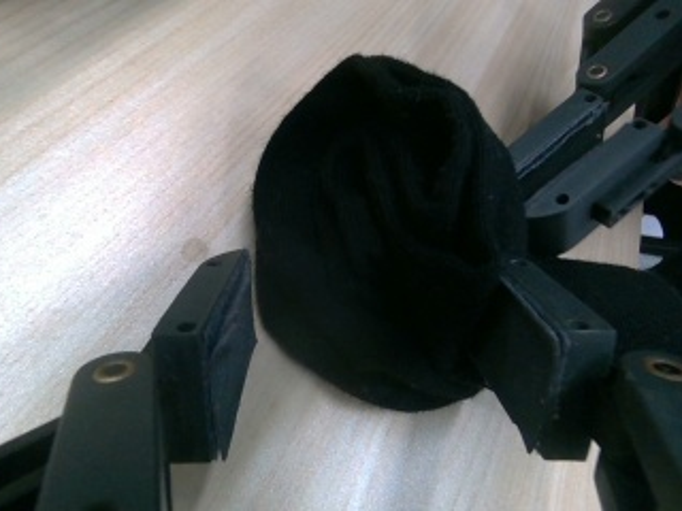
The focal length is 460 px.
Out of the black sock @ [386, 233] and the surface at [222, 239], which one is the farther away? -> The surface at [222, 239].
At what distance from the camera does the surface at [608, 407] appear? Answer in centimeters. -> 6.8cm.
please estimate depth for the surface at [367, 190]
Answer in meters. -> 0.088m.
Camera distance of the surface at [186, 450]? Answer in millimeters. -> 67mm.
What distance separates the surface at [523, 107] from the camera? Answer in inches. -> 8.3in.
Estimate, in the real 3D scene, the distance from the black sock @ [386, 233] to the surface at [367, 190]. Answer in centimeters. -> 0.9cm.
